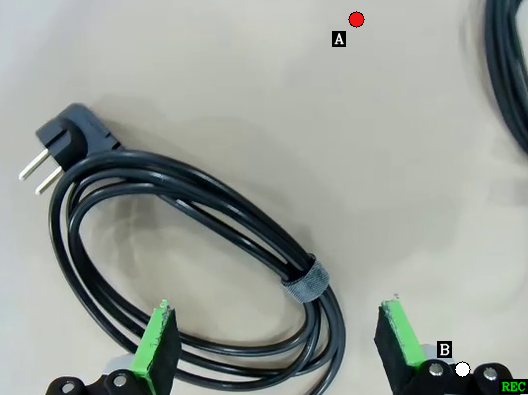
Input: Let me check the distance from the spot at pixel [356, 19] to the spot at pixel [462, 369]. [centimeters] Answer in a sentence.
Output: Taking depth into account, the spot at pixel [356, 19] and the spot at pixel [462, 369] are 21.7 cm apart.
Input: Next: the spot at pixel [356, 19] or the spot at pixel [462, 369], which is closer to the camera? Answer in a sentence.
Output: Of the spot at pixel [356, 19] and the spot at pixel [462, 369], the one in front from the camera's view is the spot at pixel [356, 19].
